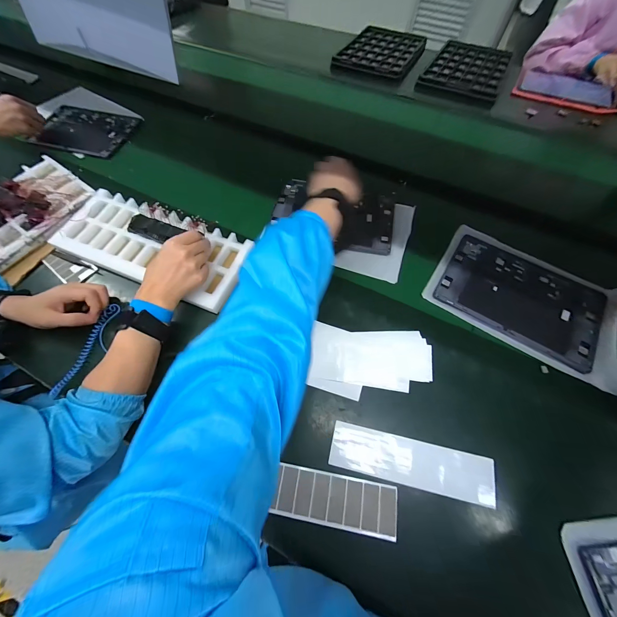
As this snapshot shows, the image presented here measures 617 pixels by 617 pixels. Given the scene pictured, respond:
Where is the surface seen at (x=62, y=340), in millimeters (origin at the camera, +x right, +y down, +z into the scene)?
(-441, 58, 478)

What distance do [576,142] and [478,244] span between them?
0.831 meters

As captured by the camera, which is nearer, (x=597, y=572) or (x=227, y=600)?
(x=227, y=600)

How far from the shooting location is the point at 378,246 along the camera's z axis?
529 mm

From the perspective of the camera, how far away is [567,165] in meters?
0.950

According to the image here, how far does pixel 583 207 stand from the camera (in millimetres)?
883

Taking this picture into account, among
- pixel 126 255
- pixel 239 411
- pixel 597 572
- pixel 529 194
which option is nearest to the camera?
pixel 239 411

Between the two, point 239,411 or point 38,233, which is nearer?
point 239,411

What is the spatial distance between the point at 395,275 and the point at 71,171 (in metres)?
0.725

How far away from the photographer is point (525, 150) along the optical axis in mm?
1083

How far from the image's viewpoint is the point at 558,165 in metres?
0.979

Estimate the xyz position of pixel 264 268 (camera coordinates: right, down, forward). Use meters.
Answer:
(-0.046, -0.042, 0.277)

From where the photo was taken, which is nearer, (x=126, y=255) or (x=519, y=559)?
(x=519, y=559)

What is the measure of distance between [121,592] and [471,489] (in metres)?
0.397

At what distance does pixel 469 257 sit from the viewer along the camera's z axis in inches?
20.26

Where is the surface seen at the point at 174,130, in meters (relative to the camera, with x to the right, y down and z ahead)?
(-0.358, -0.476, 0.715)

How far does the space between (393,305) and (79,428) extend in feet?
1.523

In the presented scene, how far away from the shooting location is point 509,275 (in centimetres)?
50.2

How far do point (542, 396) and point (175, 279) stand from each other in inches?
23.00

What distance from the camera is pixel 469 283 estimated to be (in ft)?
1.637

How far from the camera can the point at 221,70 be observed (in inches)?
38.09

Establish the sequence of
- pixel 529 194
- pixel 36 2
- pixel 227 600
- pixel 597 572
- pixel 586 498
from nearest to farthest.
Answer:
pixel 227 600 → pixel 597 572 → pixel 586 498 → pixel 36 2 → pixel 529 194

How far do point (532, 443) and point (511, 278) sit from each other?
283 millimetres
